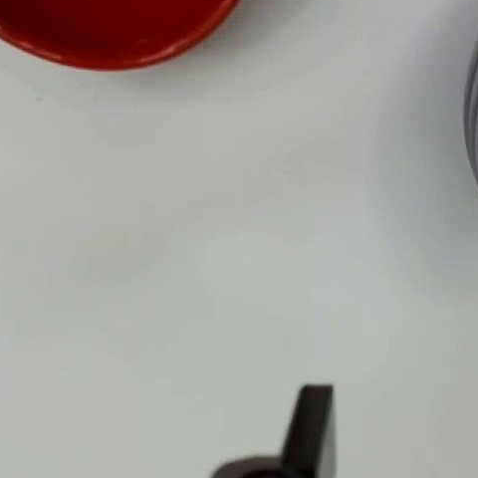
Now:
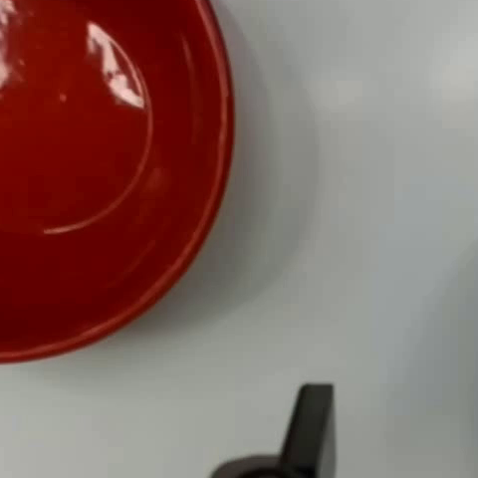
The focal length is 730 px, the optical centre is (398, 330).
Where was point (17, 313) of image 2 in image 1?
[104, 30]
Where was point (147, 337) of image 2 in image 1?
[193, 54]
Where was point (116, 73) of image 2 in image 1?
out of view
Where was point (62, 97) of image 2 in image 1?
out of view
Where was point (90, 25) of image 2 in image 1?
out of view
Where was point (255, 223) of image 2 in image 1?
out of view
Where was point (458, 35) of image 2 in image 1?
out of view
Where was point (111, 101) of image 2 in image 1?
out of view
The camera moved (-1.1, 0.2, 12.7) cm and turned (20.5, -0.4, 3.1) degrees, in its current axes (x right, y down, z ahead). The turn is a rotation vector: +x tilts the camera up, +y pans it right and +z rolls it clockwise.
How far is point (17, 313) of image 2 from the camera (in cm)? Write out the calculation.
In image 1: (104, 30)
Lens distortion: small
With the camera's turn undone = (104, 30) rotated by (-20.5, 0.4, -3.1) degrees = (123, 321)
Parallax in x = 123 − 17 = 106 px
Pixels from centre = 123 − 398 = -275 px
Depth = (focal length × move right − pixels from centre × move ahead) / parallax = (730 × (-1.1) − (-275) × 12.7) / 106 = (-803 − (-3492.5)) / 106 = 2689.5 / 106 = 25.4 cm
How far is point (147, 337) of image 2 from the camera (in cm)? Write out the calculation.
In image 1: (193, 54)
Lens distortion: small
With the camera's turn undone = (193, 54) rotated by (-20.5, 0.4, -3.1) degrees = (204, 338)
Parallax in x = 204 − 147 = 57 px
Pixels from centre = 204 − 398 = -194 px
Depth = (focal length × move right − pixels from centre × move ahead) / parallax = (730 × (-1.1) − (-194) × 12.7) / 57 = (-803 − (-2463.8)) / 57 = 1660.8 / 57 = 29.1 cm
